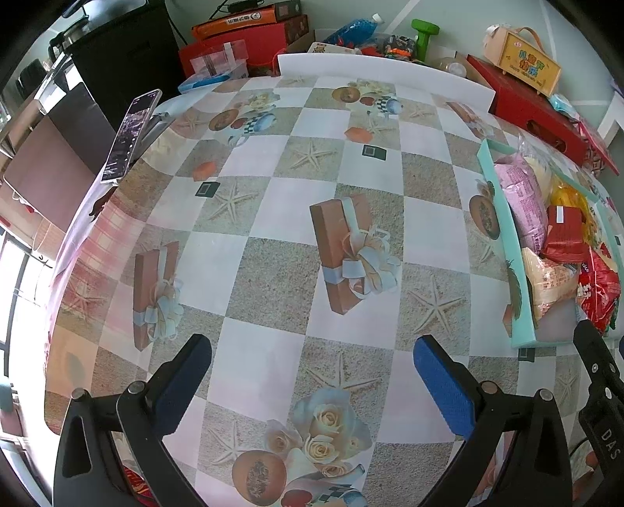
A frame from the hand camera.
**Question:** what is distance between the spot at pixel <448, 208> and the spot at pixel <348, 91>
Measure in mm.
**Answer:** Approx. 233 mm

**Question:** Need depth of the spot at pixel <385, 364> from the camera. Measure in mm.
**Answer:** Approx. 147 mm

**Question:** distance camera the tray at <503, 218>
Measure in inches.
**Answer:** Approx. 7 in

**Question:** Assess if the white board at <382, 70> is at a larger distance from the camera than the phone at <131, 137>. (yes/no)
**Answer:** Yes

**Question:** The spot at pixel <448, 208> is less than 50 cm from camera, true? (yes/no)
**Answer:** Yes

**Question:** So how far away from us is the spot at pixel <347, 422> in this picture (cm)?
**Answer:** Approx. 13 cm

